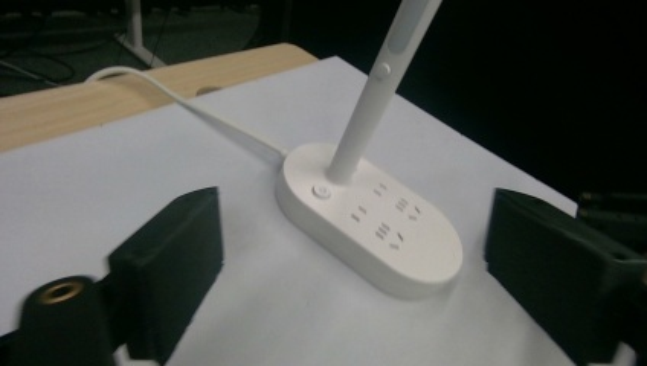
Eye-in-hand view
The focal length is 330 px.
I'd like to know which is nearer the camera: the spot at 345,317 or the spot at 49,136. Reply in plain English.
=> The spot at 345,317.
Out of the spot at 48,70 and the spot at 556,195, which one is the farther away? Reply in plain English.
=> The spot at 48,70, it's more distant.
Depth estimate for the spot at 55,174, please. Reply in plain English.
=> Maybe 25.4 cm.
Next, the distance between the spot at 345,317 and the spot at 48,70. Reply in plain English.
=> Roughly 174.7 cm in a straight line.
